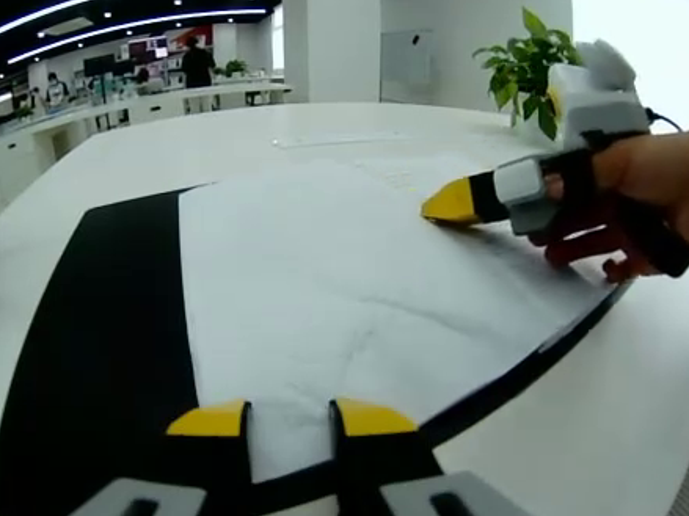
**800 mm: is pixel column 109, row 178 farther than that from the camera?**
No.

**60 mm: is pixel column 102, row 375 farther than that from the camera?**
Yes.

**270 mm: is pixel column 474, row 330 farther than that from the camera?**
No.

**80 mm: is pixel column 74, row 272 farther than that from the camera?**
Yes.

